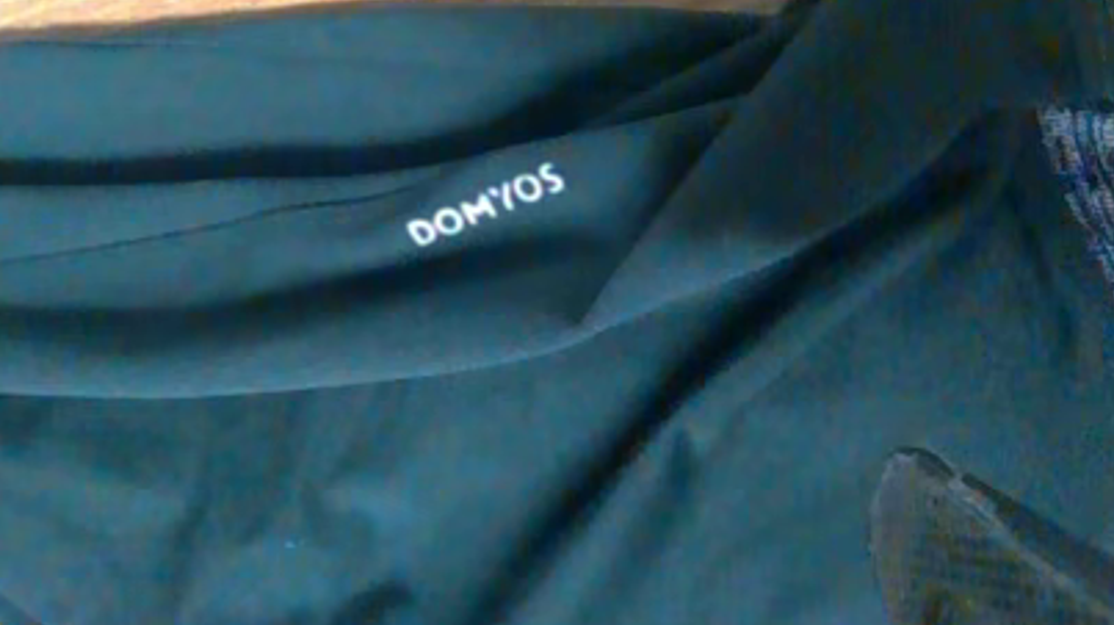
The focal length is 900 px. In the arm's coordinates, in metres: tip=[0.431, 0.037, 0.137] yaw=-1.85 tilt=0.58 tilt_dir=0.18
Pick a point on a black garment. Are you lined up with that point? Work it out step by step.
Black garment: pixel (479, 457)
Where the gripper would land: (591, 370)
Offset right in the picture ≈ -0.030 m
Offset up in the picture ≈ -0.024 m
Picture right, in the arm's axes = (cos(yaw), sin(yaw)) = (cos(-1.85), sin(-1.85)) = (-0.276, -0.961)
Picture up, in the arm's axes = (-sin(yaw), cos(yaw)) = (0.961, -0.276)
Move = offset right × picture right + offset up × picture up = -0.030 × (-0.276, -0.961) + (-0.024) × (0.961, -0.276) = (-0.015, 0.035) m
New position = tip + move = (0.431, 0.037) + (-0.015, 0.035) = (0.416, 0.072) m
Length of the move = √((-0.015)² + 0.035²) = 0.038 m
Lined up (within 0.02 m)? 0.038 ≥ 0.02, so no
